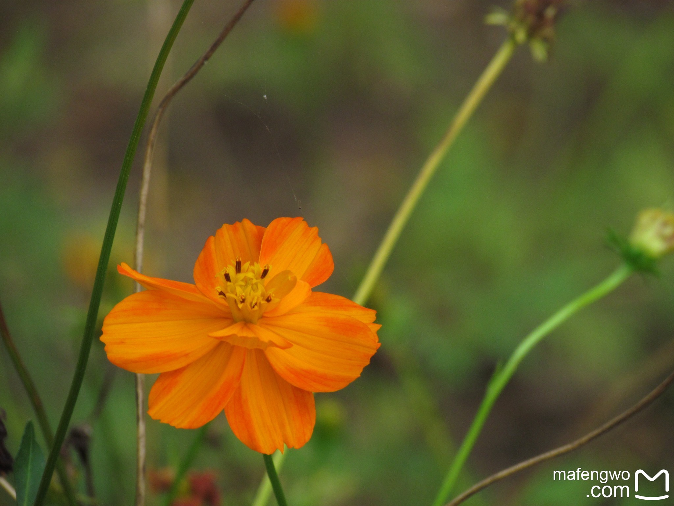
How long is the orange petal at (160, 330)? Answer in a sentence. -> I'd say 0.026 m.
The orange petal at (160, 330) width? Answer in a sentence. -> I'd say 0.016 m.
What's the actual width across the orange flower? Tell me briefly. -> About 0.053 m across.
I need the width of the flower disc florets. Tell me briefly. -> About 0.013 m, judging by the image.
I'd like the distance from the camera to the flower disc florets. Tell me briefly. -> Somewhere near 0.167 m.
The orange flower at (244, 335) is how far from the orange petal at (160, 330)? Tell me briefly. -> Looks like 0.018 m.
